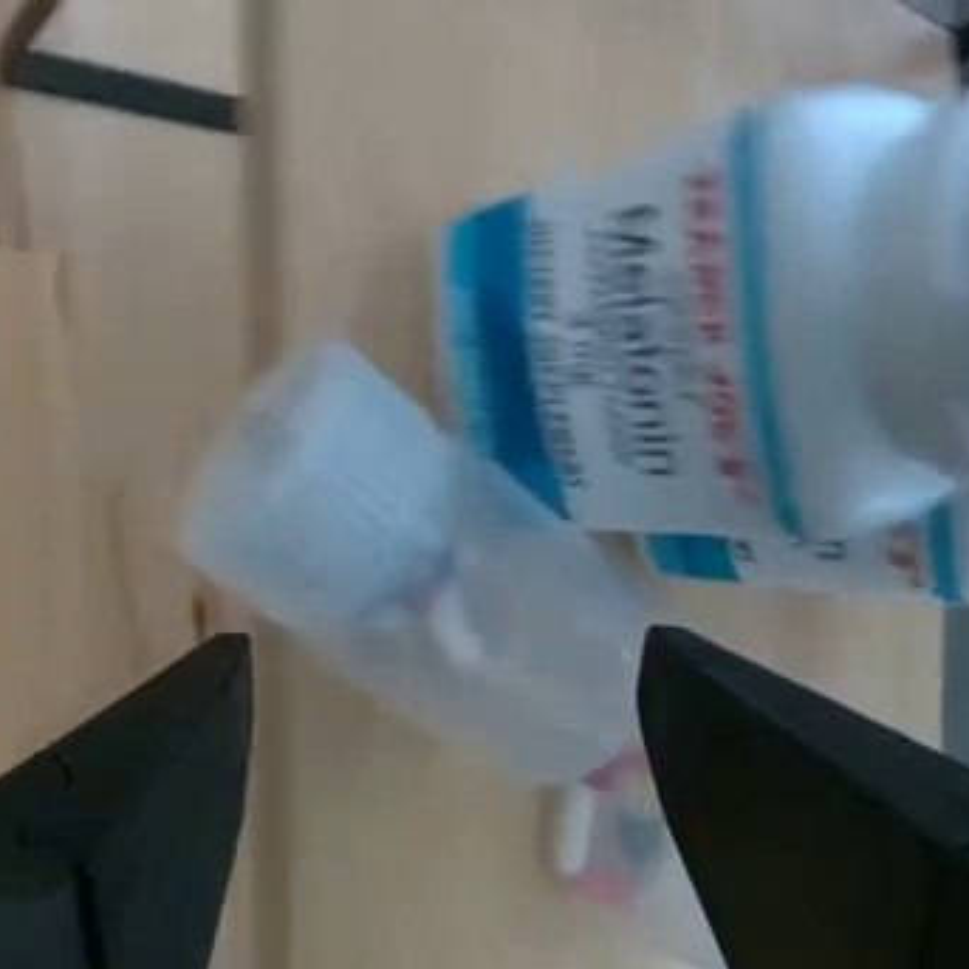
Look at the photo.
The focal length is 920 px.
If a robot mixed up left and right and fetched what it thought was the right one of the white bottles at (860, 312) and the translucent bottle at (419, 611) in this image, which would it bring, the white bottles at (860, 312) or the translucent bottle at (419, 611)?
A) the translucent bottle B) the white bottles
A)
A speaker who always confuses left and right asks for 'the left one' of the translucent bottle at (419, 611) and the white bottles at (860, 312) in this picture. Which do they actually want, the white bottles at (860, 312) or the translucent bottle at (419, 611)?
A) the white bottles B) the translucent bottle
A)
